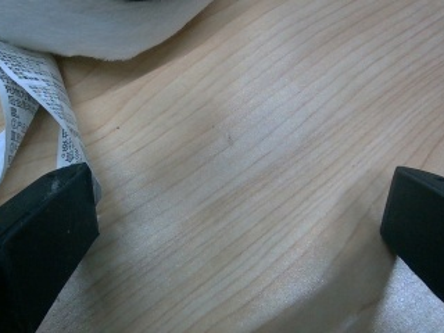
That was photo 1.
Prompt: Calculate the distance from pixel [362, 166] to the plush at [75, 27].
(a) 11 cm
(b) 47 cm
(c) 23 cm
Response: a

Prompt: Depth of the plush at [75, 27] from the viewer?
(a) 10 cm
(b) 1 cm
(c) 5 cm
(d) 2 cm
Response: a

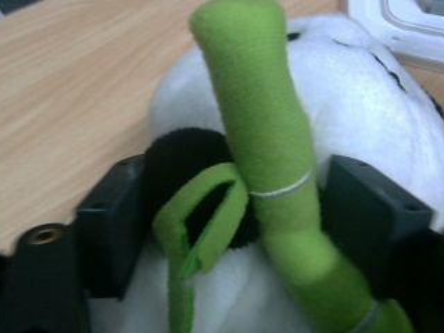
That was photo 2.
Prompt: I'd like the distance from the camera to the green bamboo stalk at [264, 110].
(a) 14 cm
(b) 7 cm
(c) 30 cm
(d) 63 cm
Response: b

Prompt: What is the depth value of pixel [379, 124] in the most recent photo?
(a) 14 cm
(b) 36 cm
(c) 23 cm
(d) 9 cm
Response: d

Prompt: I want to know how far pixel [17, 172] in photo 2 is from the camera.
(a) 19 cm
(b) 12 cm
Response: a

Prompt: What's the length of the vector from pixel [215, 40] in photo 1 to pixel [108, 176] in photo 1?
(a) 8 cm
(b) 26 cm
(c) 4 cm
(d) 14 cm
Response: a

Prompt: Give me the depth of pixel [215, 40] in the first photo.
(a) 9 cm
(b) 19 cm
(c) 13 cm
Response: c

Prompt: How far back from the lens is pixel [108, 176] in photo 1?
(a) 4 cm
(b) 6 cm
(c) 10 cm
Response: c

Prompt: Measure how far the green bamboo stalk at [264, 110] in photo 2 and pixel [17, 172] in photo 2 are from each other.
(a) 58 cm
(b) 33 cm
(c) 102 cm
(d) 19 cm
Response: d

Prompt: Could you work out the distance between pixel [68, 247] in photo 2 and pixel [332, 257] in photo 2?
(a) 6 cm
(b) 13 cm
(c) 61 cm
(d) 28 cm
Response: a

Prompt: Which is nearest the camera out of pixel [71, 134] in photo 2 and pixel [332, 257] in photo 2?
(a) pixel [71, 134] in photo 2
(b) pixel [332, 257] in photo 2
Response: b

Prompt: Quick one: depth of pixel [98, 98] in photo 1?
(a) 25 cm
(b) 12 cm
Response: b

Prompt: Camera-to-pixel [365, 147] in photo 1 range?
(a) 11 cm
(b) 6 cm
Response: a

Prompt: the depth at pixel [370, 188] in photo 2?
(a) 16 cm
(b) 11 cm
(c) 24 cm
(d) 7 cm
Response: d

